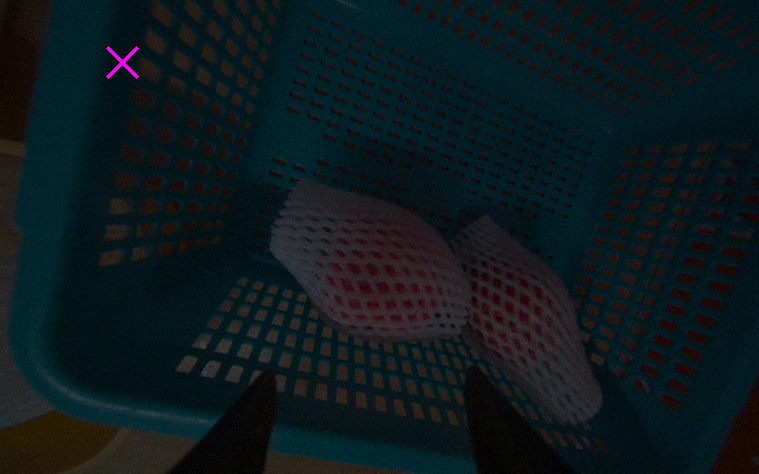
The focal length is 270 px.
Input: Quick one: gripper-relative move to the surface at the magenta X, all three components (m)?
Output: 0.092 m left, 0.096 m up, 0.049 m forward.
